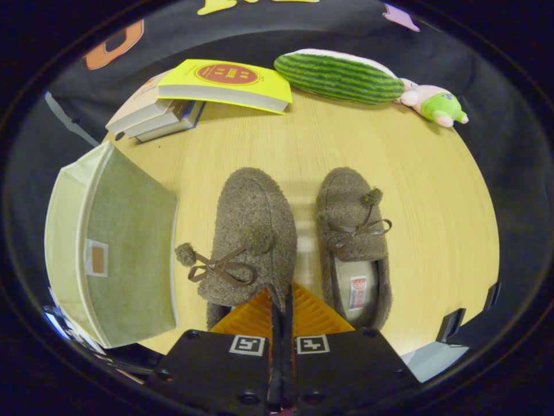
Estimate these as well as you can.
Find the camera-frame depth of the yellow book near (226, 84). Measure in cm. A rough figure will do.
The yellow book near (226, 84) lies at roughly 28 cm from the camera.

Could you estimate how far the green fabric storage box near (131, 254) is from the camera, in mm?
The green fabric storage box near (131, 254) is at a depth of 171 mm.

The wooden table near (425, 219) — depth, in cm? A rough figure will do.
From where the picture was taken, the wooden table near (425, 219) is about 26 cm away.

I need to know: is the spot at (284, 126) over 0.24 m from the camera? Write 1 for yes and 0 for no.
1

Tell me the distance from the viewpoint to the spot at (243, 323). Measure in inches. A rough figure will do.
The spot at (243, 323) sits 3 in from the camera.

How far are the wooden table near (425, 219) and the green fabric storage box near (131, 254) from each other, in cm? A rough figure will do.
Between the wooden table near (425, 219) and the green fabric storage box near (131, 254), the distance is 45 cm.

